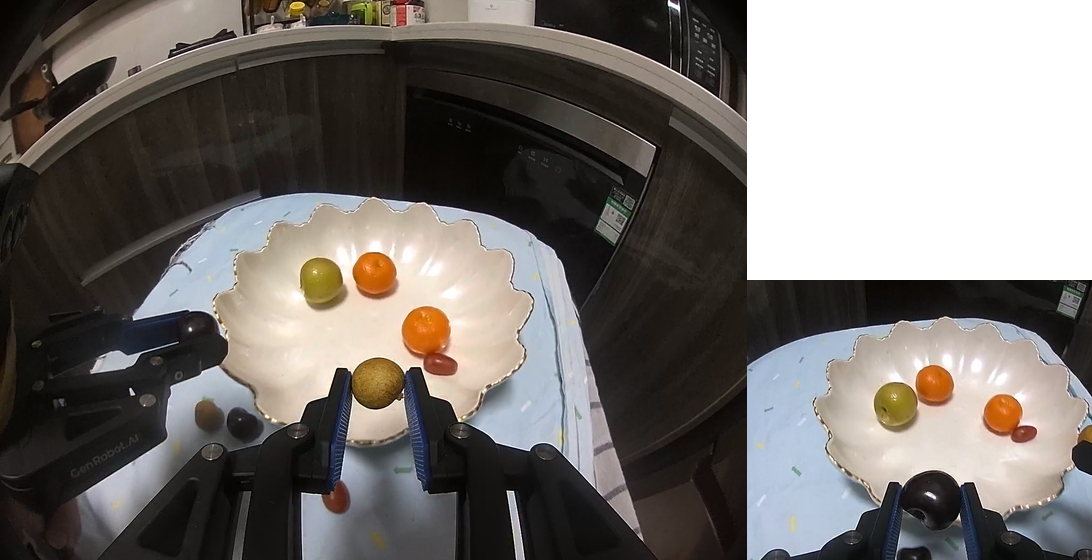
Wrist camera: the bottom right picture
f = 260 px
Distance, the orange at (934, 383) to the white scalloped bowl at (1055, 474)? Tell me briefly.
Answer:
Somewhere around 6.5 inches.
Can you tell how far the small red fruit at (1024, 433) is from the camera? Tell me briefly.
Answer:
Roughly 10.6 inches from the viewpoint.
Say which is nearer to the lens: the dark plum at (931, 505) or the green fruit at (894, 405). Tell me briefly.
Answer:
The dark plum is closer to the camera.
